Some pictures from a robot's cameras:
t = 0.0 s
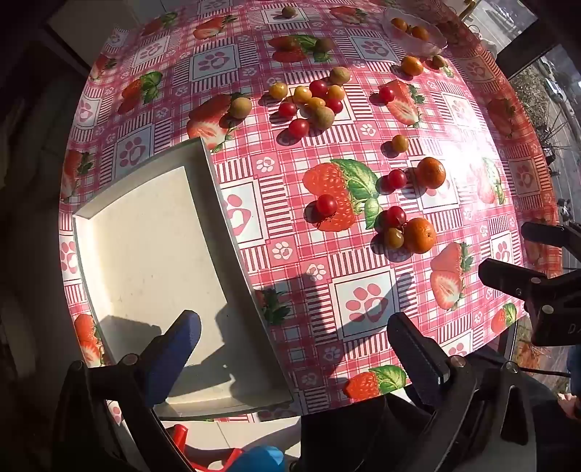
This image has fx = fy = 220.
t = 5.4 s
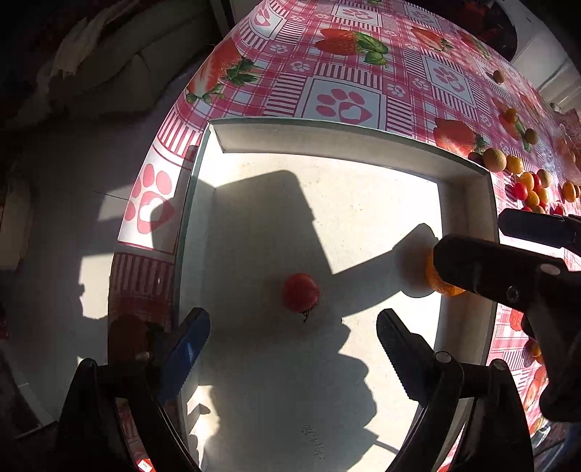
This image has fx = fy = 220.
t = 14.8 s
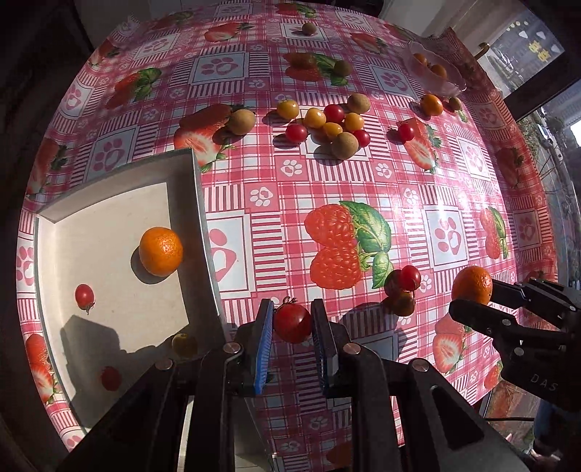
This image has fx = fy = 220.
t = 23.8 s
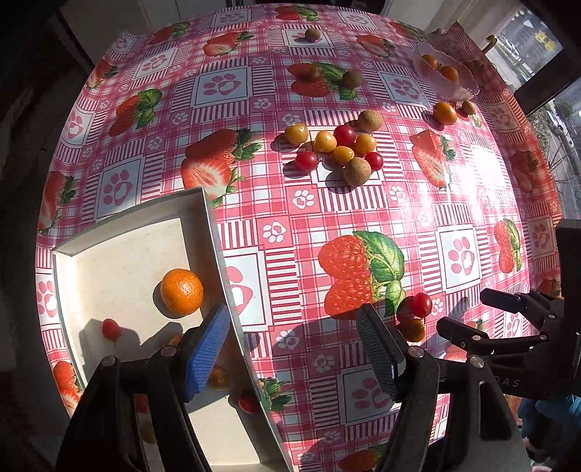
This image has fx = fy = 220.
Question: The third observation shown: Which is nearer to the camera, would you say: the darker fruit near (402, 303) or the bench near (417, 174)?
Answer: The darker fruit.

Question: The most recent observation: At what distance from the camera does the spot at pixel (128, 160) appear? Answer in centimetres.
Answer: 19.8 centimeters.

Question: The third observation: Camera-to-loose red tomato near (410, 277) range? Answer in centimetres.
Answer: 18.3 centimeters.

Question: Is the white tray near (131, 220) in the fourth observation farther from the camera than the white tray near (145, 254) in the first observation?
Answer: No.

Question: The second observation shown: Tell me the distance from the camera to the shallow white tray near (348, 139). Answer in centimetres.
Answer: 13.2 centimeters.

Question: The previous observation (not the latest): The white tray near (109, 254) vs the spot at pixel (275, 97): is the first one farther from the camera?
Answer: No.

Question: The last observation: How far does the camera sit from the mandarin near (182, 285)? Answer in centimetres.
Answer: 15.2 centimeters.

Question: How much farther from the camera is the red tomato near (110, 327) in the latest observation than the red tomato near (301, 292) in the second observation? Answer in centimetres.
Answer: 3.3 centimeters.

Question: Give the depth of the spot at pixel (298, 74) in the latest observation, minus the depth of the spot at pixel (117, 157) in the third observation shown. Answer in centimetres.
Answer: 4.8 centimeters.

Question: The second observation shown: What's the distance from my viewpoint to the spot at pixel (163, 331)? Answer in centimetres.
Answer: 13.8 centimeters.

